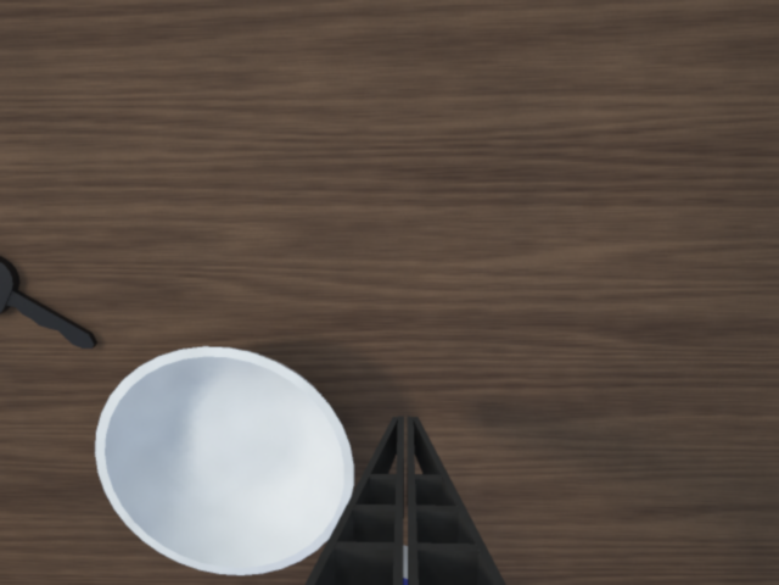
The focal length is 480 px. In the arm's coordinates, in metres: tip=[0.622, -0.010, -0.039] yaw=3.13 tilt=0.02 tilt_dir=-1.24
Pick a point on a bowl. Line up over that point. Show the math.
Bowl: at (224, 460)
Going straight down, the gripper lands at: (406, 390)
Error right in the image ~ -0.065 m
Error up in the image ~ -0.026 m
Image right, in the arm's axes = (cos(yaw), sin(yaw)) = (cos(3.13), sin(3.13)) = (-1.000, 0.012)
Image up, in the arm's axes = (-sin(yaw), cos(yaw)) = (-0.012, -1.000)
Move = error right * image right + error up * image up = -0.065 * (-1.000, 0.012) + (-0.026) * (-0.012, -1.000) = (0.065, 0.025) m
Target = tip + move = (0.622, -0.010) + (0.065, 0.025) = (0.687, 0.015) m
Distance to move = sqrt(0.065**2 + 0.025**2) = 0.070 m
Lined up before the move (within 0.02 m)? 0.070 >= 0.02, so no
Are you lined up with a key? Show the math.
Key: at (38, 308)
Going straight down, the gripper lands at: (406, 390)
Error right in the image ~ -0.123 m
Error up in the image ~ 0.031 m
Image right, in the arm's axes = (cos(yaw), sin(yaw)) = (cos(3.13), sin(3.13)) = (-1.000, 0.012)
Image up, in the arm's axes = (-sin(yaw), cos(yaw)) = (-0.012, -1.000)
Move = error right * image right + error up * image up = -0.123 * (-1.000, 0.012) + 0.031 * (-0.012, -1.000) = (0.123, -0.032) m
Target = tip + move = (0.622, -0.010) + (0.123, -0.032) = (0.745, -0.042) m
Distance to move = sqrt(0.123**2 + (-0.032)**2) = 0.127 m
Lined up (within 0.02 m)? 0.127 >= 0.02, so no
